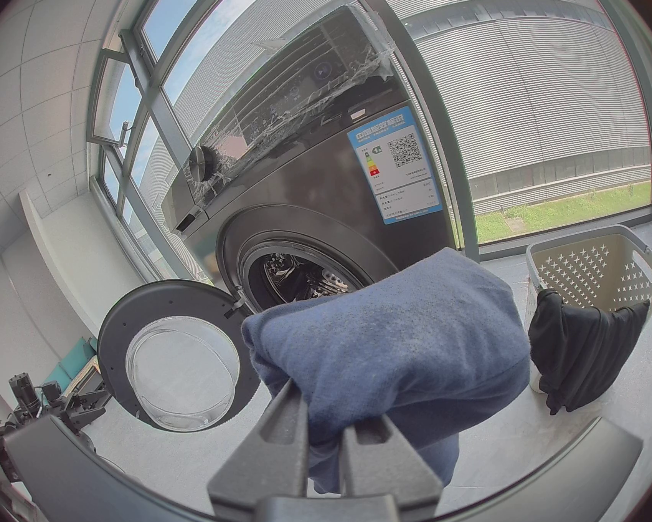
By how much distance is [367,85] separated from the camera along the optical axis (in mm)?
148

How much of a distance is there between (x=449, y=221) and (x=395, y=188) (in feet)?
0.231

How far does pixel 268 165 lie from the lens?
239 millimetres

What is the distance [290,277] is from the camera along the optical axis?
0.673 meters

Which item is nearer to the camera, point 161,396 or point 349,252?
point 349,252

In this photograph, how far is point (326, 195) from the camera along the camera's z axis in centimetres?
23.7

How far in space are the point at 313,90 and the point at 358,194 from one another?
121mm

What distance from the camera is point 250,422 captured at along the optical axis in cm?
67.5

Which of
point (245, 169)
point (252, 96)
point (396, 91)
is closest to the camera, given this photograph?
point (396, 91)

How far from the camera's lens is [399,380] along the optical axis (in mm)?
60

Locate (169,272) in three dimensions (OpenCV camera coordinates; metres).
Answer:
(-2.396, 0.174, 2.551)

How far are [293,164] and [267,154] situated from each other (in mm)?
38

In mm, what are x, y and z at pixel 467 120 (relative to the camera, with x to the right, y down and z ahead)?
(606, -598, 632)

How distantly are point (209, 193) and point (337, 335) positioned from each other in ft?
1.124

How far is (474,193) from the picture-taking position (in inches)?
31.41

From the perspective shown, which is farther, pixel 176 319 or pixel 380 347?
pixel 176 319

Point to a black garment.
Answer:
(583, 345)

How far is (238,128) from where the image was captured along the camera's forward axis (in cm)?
21.9
